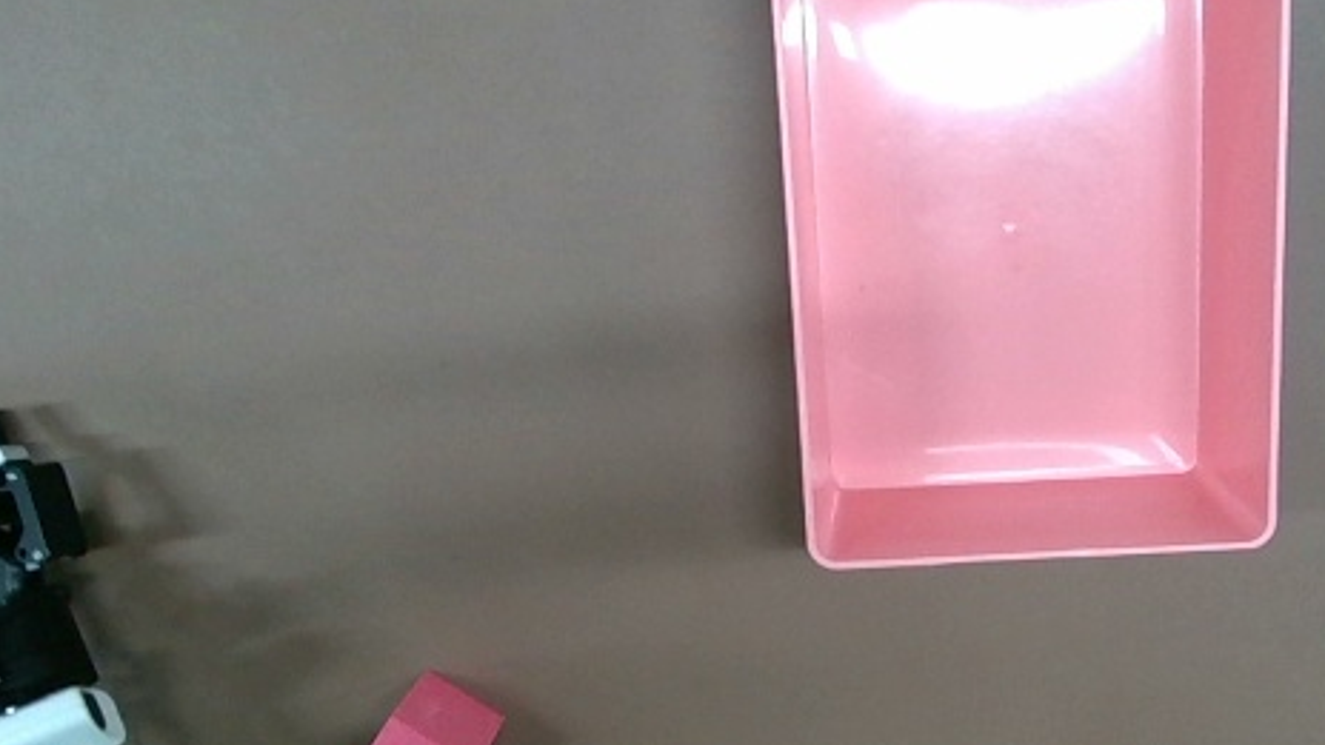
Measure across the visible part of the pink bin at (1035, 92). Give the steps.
Physical size ≈ 25.2 cm
Opposite edges: (792, 243), (1280, 216)
Apparent size = sqrt((1280 - 792)^2 + (243 - 216)^2) = 489 px
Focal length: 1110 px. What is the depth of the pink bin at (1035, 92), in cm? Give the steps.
Distance from the camera = focal length * physical size / apparent size = 1110 * 25.2 / 489 = 57.2 cm
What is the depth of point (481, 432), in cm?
67.0
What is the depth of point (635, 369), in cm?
65.9
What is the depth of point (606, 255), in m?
0.644
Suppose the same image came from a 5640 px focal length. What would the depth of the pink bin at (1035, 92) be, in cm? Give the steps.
Distance from the camera = focal length * physical size / apparent size = 5640 * 25.2 / 489 = 290.7 cm
